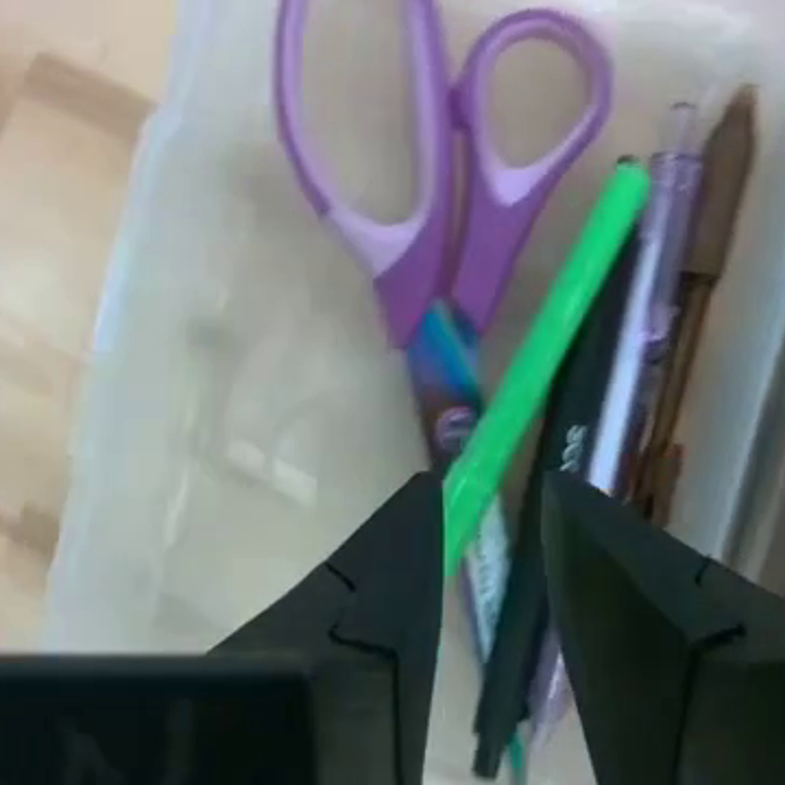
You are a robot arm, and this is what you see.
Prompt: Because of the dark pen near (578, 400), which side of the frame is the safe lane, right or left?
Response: left

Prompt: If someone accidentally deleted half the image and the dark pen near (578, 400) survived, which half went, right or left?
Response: left

